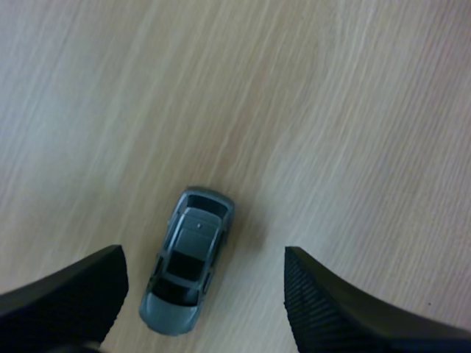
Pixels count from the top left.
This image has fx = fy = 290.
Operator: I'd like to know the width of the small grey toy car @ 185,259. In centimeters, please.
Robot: Approx. 2.5 cm.
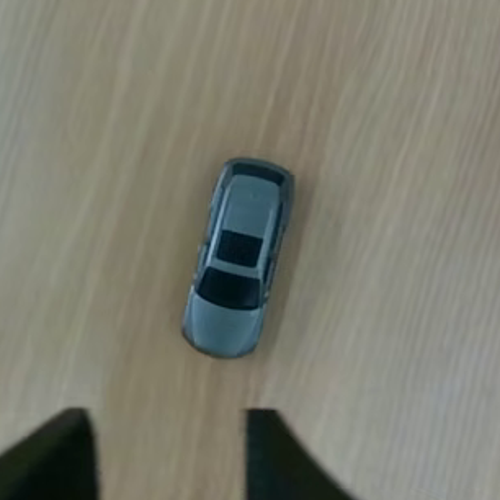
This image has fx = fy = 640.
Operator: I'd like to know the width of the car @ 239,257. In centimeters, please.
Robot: Approx. 2.5 cm.
